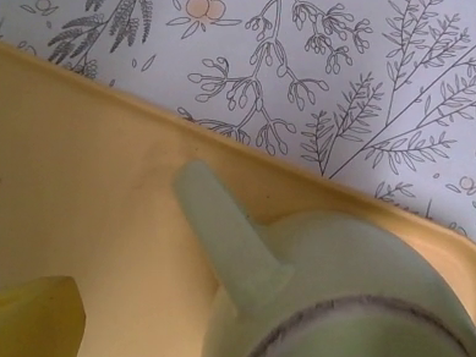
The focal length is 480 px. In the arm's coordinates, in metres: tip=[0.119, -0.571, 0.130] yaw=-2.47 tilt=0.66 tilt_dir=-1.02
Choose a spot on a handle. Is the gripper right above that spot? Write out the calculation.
Handle: at (251, 273)
Where the gripper would land: (316, 292)
Offset right in the picture: about -0.013 m
Offset up in the picture: about 0.003 m
Picture right, in the arm's axes = (cos(yaw), sin(yaw)) = (cos(-2.47), sin(-2.47)) = (-0.783, -0.622)
Picture up, in the arm's axes = (-sin(yaw), cos(yaw)) = (0.622, -0.783)
Move = offset right * picture right + offset up * picture up = -0.013 * (-0.783, -0.622) + 0.003 * (0.622, -0.783) = (0.012, 0.006) m
Target = tip + move = (0.119, -0.571) + (0.012, 0.006) = (0.131, -0.565) m
Length of the move = sqrt(0.012^2 + 0.006^2) = 0.013 m
Lined up (within 0.02 m)? 0.013 < 0.02, so yes
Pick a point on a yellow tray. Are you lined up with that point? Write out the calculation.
Yellow tray: at (44, 168)
Where the gripper would land: (316, 292)
Offset right in the picture: about -0.102 m
Offset up in the picture: about 0.036 m
Picture right, in the arm's axes = (cos(yaw), sin(yaw)) = (cos(-2.47), sin(-2.47)) = (-0.783, -0.622)
Picture up, in the arm's axes = (-sin(yaw), cos(yaw)) = (0.622, -0.783)
Move = offset right * picture right + offset up * picture up = -0.102 * (-0.783, -0.622) + 0.036 * (0.622, -0.783) = (0.102, 0.035) m
Target = tip + move = (0.119, -0.571) + (0.102, 0.035) = (0.221, -0.536) m
Length of the move = sqrt(0.102^2 + 0.035^2) = 0.108 m
Lined up (within 0.02 m)? 0.108 >= 0.02, so no
